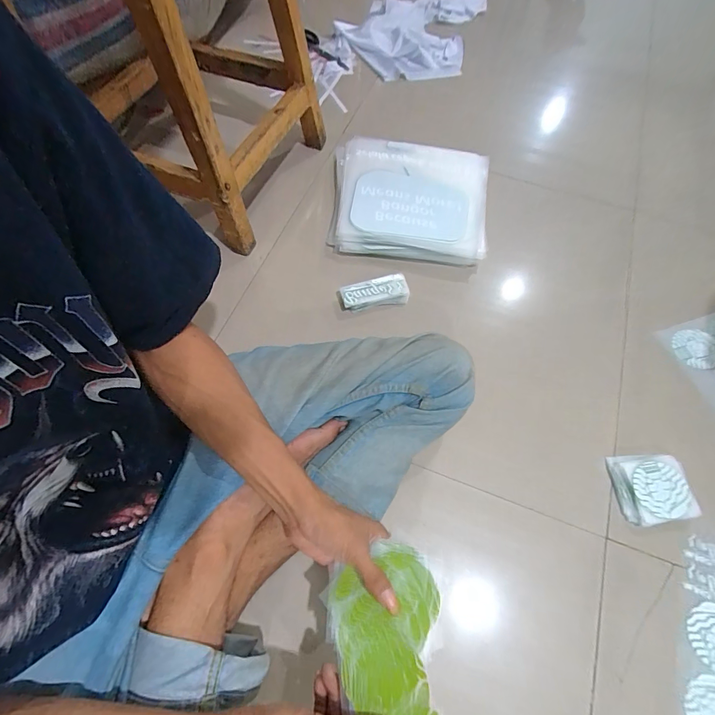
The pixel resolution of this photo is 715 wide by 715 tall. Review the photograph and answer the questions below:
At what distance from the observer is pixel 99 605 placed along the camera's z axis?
28.7 cm

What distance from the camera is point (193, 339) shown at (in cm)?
37.1

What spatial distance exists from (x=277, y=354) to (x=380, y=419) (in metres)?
0.149

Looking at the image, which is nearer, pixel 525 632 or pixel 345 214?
pixel 525 632

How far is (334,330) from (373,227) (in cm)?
19.9

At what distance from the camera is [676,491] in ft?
1.604

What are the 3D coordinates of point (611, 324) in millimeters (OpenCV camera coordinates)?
(422, -55, 620)

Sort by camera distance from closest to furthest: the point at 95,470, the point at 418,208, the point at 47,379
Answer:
1. the point at 47,379
2. the point at 95,470
3. the point at 418,208

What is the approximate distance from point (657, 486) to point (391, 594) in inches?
15.35

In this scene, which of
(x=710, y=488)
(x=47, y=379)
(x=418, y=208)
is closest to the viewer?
(x=47, y=379)

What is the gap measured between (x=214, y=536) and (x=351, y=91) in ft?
3.751

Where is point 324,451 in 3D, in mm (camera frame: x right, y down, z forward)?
(-39, 110, 433)

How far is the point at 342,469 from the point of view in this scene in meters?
0.418

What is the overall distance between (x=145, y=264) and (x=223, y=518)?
10.00 inches

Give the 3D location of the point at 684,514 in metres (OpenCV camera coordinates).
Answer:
(0.420, 0.202, 0.479)

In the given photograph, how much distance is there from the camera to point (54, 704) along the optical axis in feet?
0.944

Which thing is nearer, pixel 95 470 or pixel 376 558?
pixel 95 470

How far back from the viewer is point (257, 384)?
17.02 inches

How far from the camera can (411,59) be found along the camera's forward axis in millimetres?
994

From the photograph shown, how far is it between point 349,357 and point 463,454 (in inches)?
8.52

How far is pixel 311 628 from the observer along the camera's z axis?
42.4 centimetres

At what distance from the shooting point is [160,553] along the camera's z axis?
1.138 ft

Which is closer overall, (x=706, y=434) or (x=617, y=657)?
(x=617, y=657)
